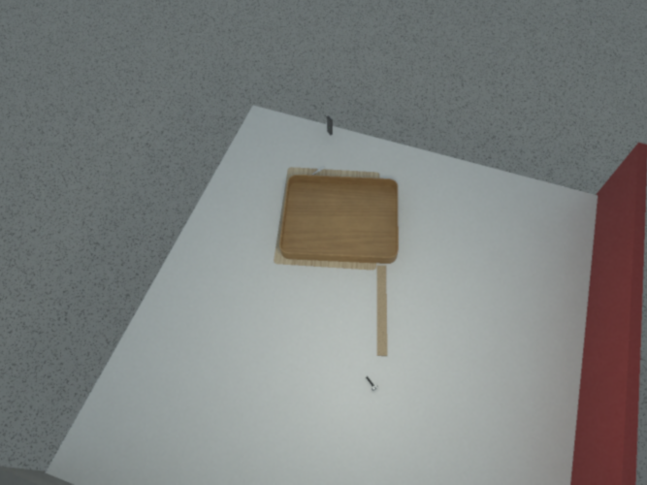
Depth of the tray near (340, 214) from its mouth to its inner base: 1 inch
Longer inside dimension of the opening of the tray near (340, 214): 10 inches
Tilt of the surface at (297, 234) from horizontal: 0 deg
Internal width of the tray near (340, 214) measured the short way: 8 inches
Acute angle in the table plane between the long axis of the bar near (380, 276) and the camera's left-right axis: 87 deg
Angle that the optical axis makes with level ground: 63 deg
